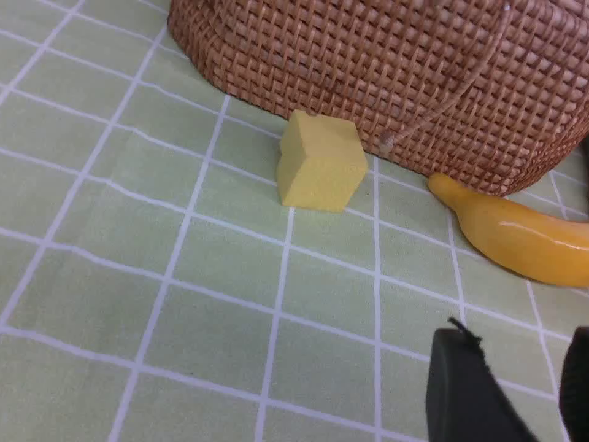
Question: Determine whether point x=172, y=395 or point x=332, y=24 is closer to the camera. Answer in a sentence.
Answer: Point x=172, y=395 is nearer the lens.

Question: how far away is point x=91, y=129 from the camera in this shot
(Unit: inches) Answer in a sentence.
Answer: It's about 10.4 inches away.

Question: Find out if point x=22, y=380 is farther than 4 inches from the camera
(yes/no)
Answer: Yes

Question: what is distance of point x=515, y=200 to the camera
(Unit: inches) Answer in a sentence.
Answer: The depth is 14.3 inches.

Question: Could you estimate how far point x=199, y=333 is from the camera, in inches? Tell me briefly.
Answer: Maybe 8.4 inches.

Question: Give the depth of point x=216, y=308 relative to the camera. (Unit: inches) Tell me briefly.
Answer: Depth: 8.9 inches.

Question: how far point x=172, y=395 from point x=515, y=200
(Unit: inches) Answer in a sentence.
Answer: My estimate is 10.4 inches.

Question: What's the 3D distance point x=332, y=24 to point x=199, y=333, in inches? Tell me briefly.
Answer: Around 6.5 inches.

